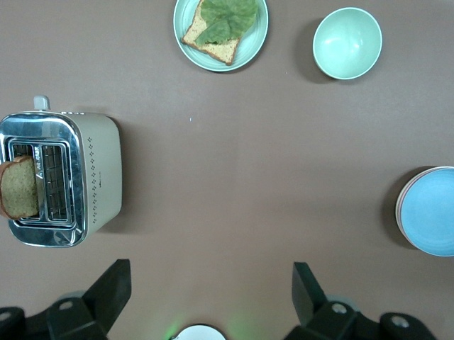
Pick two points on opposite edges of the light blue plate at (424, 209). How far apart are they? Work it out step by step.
Actual span ≈ 18.8 cm
Edges: (424, 171), (424, 251)
Span in the image = 251 − 171 = 80 px
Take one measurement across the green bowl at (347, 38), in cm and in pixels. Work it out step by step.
Actual span ≈ 13.4 cm
Edges: (313, 43), (381, 43)
Span in the image = 381 − 313 = 68 px
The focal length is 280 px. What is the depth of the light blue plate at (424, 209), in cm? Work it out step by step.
Distance = focal length × actual span / span in the image = 280 × 18.8 / 80 = 65.8 cm
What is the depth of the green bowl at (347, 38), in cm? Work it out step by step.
Distance = focal length × actual span / span in the image = 280 × 13.4 / 68 = 55.2 cm
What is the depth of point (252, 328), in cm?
71.7
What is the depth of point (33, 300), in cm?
73.0
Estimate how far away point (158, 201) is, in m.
0.666
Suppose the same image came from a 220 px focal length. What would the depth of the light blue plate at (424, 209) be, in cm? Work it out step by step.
Distance = focal length × actual span / span in the image = 220 × 18.8 / 80 = 51.7 cm
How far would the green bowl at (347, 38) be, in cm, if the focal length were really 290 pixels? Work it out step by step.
Distance = focal length × actual span / span in the image = 290 × 13.4 / 68 = 57.1 cm
